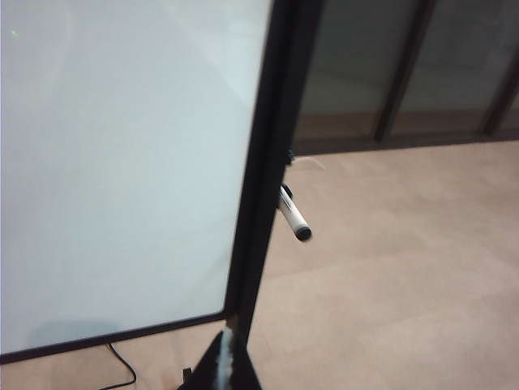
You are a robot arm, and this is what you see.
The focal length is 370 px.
Horizontally, the whiteboard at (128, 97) is offset from the gripper to the left.
The whiteboard lies ahead of the gripper tips, along the gripper axis, by 20.4 cm.
